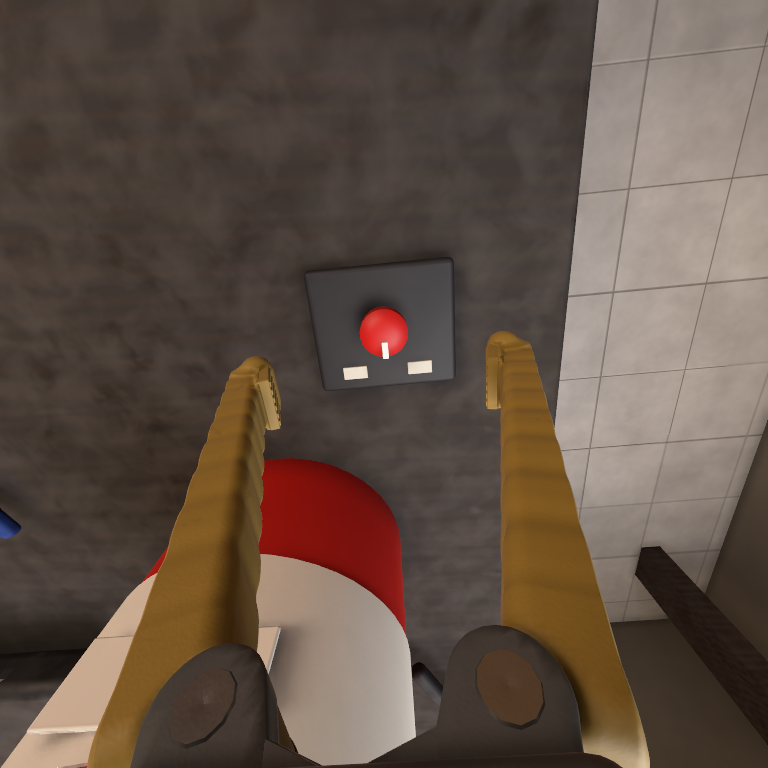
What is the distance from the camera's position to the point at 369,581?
0.320m

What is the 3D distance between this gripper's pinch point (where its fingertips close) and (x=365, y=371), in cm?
13.3

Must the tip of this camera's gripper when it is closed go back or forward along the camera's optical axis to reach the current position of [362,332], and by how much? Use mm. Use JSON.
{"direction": "forward", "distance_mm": 98}

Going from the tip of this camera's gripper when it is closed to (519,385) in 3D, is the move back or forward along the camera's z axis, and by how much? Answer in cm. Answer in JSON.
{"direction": "back", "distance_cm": 7.9}

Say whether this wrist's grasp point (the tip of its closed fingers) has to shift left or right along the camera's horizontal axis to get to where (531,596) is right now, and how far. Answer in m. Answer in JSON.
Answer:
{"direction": "right", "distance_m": 0.030}

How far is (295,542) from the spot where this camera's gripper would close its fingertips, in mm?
190

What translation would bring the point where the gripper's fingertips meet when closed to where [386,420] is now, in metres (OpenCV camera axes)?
(0.006, 0.053, 0.174)

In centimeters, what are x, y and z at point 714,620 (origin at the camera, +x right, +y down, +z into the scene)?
(119.3, 85.3, 121.7)

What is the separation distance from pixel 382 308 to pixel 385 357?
1.89 inches

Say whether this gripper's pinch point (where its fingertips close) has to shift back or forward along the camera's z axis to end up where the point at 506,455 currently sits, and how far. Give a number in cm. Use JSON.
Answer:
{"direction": "back", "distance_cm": 12.5}

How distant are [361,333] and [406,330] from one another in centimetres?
4.5

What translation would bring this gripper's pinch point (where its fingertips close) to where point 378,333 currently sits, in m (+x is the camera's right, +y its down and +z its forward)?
(-0.003, -0.040, 0.093)

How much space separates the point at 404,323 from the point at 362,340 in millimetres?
45

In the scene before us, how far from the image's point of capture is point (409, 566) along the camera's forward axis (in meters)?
0.496

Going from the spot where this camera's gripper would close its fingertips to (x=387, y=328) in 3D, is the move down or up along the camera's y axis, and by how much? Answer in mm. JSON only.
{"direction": "up", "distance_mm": 45}

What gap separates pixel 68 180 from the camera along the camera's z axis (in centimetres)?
31.5

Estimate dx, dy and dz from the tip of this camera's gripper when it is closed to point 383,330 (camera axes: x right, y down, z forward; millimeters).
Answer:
(2, -43, 92)

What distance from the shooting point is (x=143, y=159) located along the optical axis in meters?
0.309

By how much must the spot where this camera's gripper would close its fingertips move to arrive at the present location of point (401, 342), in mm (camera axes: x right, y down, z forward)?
(20, -32, 100)

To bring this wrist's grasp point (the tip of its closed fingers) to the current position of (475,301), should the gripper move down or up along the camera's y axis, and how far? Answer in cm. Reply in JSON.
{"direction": "up", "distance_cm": 7.9}
